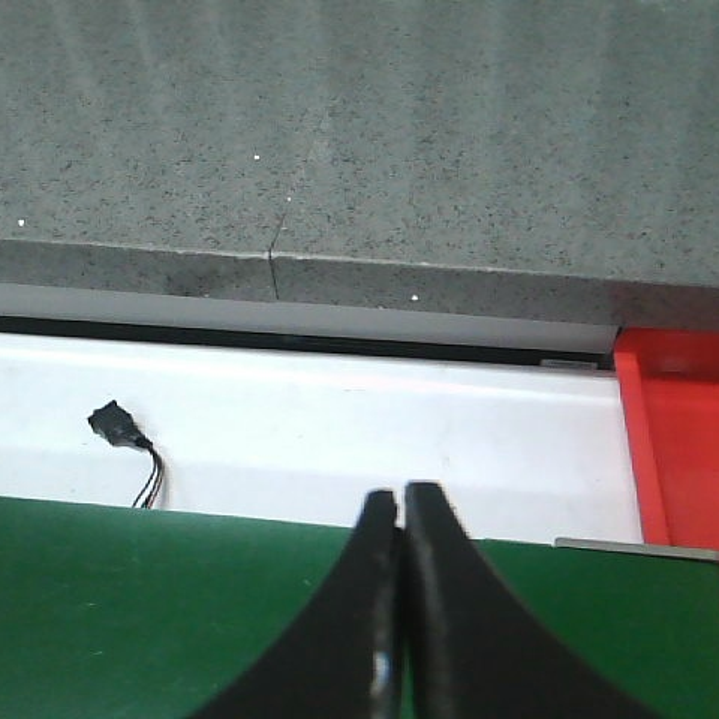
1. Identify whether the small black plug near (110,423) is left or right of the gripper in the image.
left
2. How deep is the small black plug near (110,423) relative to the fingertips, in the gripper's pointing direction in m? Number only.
0.327
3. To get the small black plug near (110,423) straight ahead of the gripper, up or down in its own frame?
down
